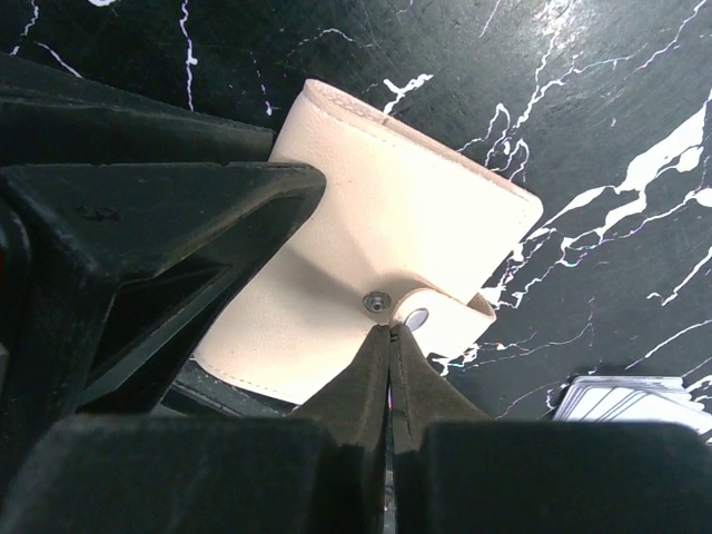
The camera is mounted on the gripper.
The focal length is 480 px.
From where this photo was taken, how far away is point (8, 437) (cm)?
Approximately 7.2 centimeters.
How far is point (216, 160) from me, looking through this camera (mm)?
Approximately 121 millimeters.
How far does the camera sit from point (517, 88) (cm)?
Approximately 12.8 centimeters.
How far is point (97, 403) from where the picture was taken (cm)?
Approximately 10.0 centimeters.
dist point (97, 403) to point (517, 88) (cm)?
Approximately 12.5 centimeters.
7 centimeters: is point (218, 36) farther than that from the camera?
Yes.
